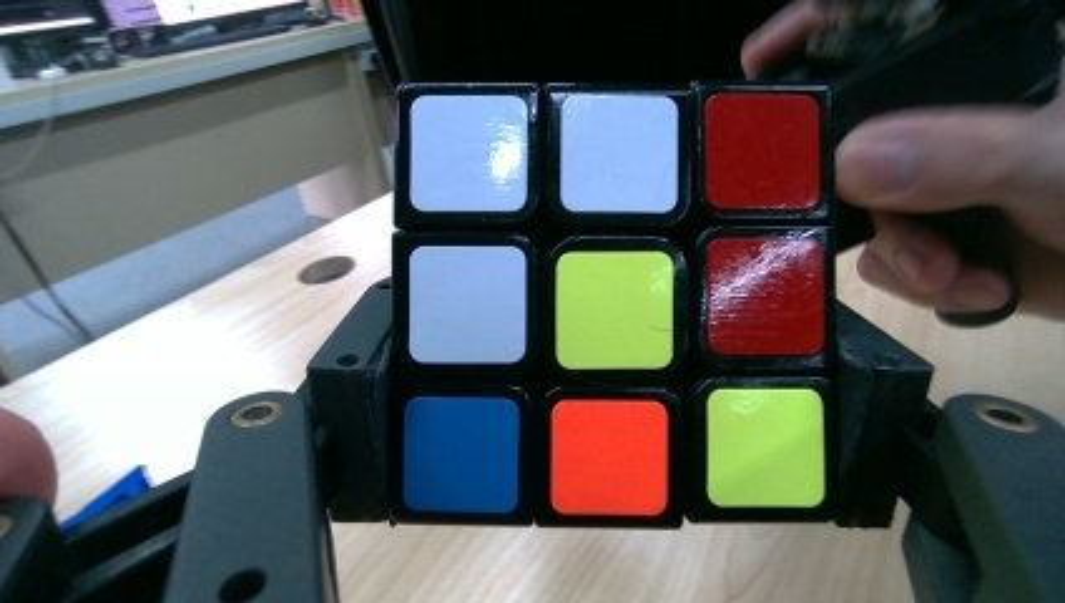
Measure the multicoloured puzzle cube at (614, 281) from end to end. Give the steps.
Actual size ≈ 6.1 cm
Opposite edges: (614, 86), (614, 523)
Apparent size = 523 - 86 = 437 px
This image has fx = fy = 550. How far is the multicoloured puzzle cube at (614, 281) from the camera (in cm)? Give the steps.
Distance from the camera = focal length · actual size / apparent size = 550 · 6.1 / 437 = 7.7 cm
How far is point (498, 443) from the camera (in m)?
0.078
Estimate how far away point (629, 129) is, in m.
0.075
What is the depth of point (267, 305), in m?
0.439
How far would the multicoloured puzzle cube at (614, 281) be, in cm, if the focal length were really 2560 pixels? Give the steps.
Distance from the camera = focal length · actual size / apparent size = 2560 · 6.1 / 437 = 35.7 cm
